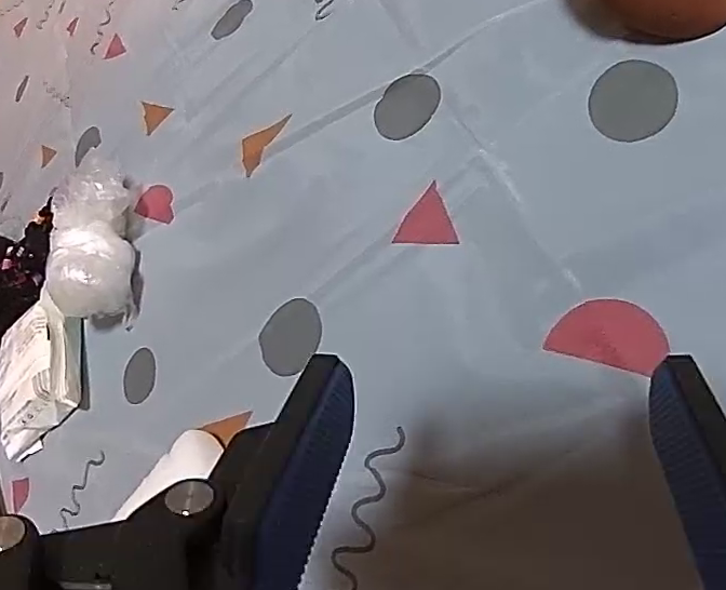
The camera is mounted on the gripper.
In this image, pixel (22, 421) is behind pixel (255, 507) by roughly 0.252 meters.
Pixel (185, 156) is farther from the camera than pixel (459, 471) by 0.149 meters.
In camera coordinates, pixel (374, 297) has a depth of 0.236 meters.
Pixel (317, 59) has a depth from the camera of 0.302 meters.
